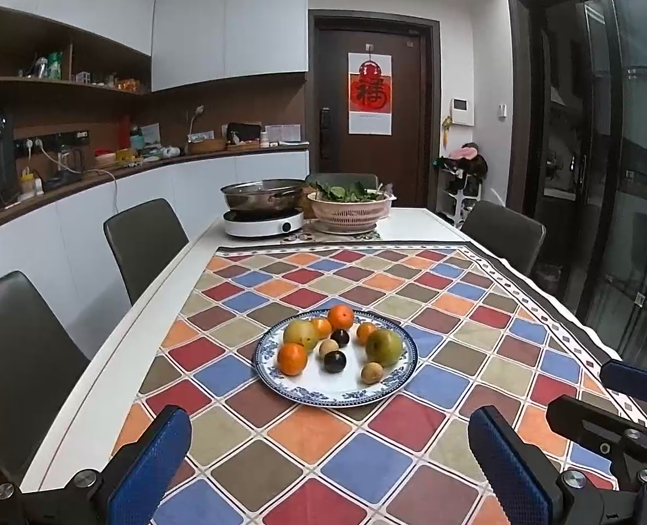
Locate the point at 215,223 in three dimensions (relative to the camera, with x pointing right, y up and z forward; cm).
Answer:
(-39.9, 15.4, 120.3)

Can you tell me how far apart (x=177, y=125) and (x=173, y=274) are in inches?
72.88

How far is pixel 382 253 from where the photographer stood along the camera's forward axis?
836 millimetres

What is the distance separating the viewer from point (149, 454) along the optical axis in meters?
0.076

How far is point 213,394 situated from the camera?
376 millimetres

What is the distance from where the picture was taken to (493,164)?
2051 millimetres

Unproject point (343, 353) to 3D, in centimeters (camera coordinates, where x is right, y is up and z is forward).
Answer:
(2.5, -11.4, 41.6)

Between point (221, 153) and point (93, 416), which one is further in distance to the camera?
point (221, 153)

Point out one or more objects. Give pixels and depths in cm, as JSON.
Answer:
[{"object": "small brown fruit", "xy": [372, 372], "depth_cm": 38.4}, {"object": "counter", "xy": [157, 297], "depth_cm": 63.9}, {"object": "dark plum", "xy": [334, 362], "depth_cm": 40.4}, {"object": "yellow-green pear", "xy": [299, 334], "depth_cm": 43.0}, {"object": "green pear", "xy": [384, 347], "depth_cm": 40.2}, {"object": "checkered cloth", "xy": [311, 511], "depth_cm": 23.1}]

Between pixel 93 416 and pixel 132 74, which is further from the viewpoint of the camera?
pixel 132 74

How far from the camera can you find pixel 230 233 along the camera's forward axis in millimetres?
975

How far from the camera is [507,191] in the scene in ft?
6.266

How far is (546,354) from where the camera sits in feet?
1.401

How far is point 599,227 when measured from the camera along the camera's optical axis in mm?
1195

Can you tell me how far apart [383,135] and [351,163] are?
33.1 centimetres

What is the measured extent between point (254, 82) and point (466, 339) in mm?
2158

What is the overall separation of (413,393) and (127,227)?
90.9cm

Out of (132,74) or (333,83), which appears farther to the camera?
(333,83)
